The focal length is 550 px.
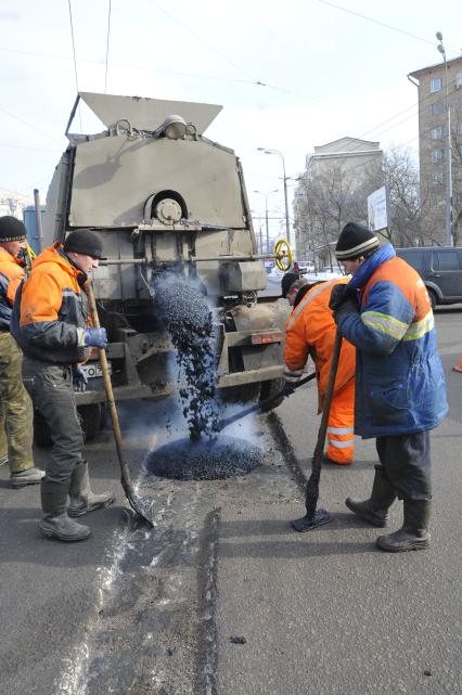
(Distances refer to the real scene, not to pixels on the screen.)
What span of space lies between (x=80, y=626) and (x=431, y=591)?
5.27 feet

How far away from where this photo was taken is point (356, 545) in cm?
308

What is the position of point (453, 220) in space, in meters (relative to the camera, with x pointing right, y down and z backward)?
(12.96, -7.38, -32.25)

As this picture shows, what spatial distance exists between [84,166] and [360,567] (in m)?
4.31

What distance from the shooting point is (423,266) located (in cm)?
1413

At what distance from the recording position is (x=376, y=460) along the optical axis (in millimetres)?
4434

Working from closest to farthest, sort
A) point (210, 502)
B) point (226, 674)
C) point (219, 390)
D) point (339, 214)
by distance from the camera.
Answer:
point (226, 674) < point (210, 502) < point (219, 390) < point (339, 214)

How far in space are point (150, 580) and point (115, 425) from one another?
3.57ft

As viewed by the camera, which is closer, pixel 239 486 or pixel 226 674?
pixel 226 674

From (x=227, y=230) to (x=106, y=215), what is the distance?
1235 mm

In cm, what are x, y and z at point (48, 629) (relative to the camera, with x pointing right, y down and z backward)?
(-79, 122, -241)

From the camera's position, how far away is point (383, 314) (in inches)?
108

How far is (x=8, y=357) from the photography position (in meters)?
4.32

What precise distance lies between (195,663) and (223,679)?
0.51 feet

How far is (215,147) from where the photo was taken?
19.4ft

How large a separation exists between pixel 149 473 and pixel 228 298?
202cm

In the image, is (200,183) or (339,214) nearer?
(200,183)

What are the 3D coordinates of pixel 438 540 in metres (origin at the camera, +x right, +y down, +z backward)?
(1.15, 1.07, -3.08)

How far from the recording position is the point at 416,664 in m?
2.13

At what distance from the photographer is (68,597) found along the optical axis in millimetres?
2650

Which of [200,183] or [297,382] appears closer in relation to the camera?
[297,382]

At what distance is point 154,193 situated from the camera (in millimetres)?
5516

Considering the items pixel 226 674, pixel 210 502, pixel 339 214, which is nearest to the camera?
pixel 226 674
